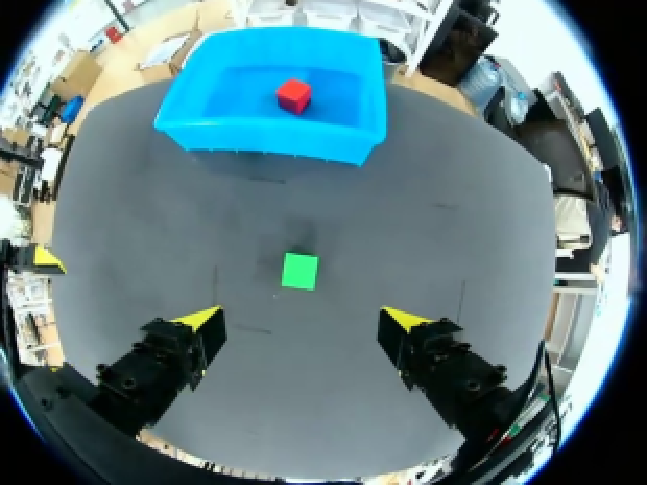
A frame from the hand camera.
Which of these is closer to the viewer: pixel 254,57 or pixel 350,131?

Pixel 350,131.

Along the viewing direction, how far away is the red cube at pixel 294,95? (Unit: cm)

19.4 centimeters.

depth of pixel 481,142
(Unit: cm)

23.0 centimeters.

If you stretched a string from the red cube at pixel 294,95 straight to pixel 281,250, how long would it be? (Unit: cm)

16.6 centimeters.

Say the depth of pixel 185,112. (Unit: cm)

19.1 centimeters.

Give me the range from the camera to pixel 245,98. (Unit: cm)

22.5 centimeters.

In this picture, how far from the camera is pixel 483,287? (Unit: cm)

21.2 centimeters.

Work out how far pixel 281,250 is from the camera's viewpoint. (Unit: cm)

21.2 centimeters.

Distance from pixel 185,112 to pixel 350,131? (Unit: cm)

19.5 centimeters.

